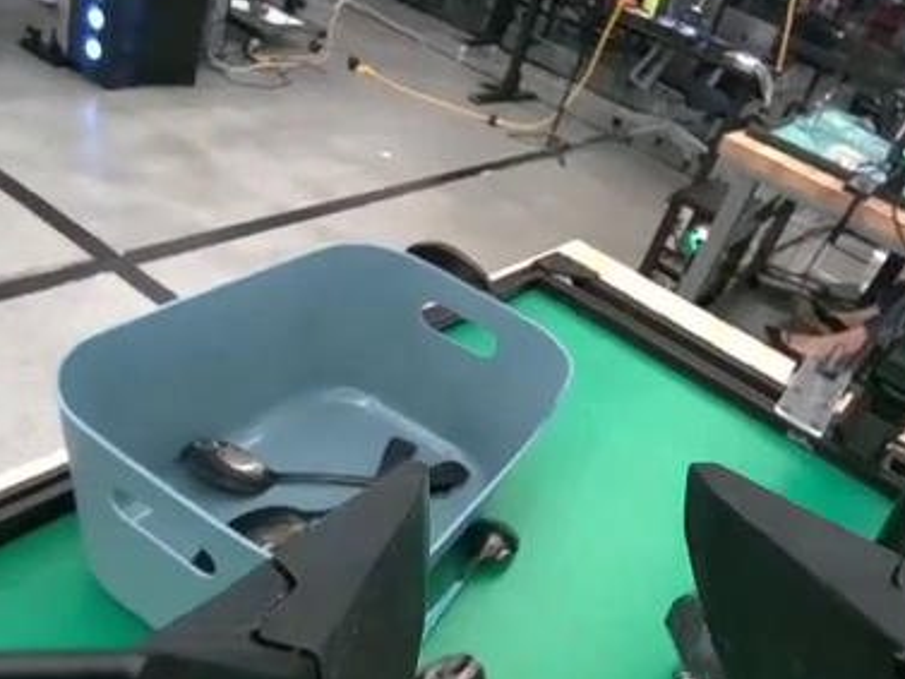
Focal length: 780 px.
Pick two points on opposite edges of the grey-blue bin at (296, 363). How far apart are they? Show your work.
Real size ≈ 28.7 cm
Edges: (73, 477), (568, 360)
Size in pixels = √((568 - 73)² + (477 - 360)²) = 509 px
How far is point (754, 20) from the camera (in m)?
4.061
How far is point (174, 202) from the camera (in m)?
2.424
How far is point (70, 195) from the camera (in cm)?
226.5
